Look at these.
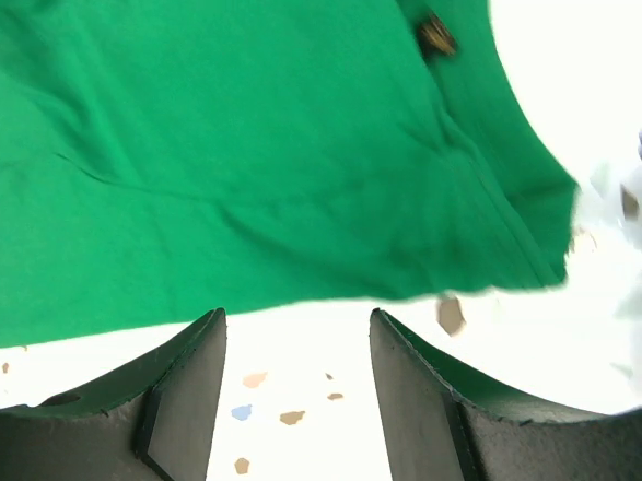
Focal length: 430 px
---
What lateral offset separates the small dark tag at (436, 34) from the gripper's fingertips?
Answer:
Right by 0.053m.
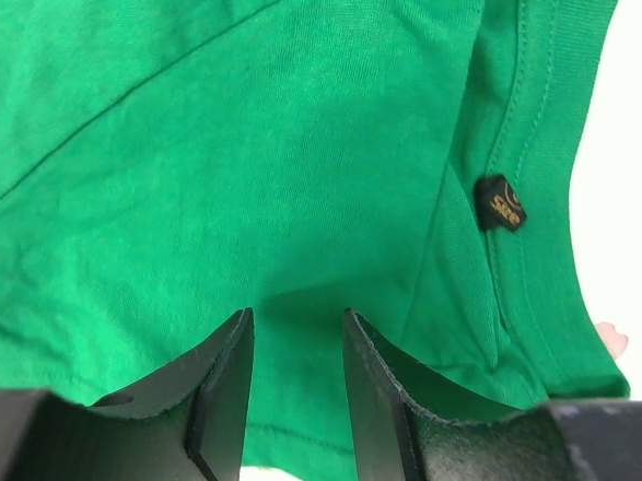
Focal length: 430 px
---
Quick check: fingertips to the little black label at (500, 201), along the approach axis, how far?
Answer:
About 0.018m.
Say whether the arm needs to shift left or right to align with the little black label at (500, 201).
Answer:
Right.
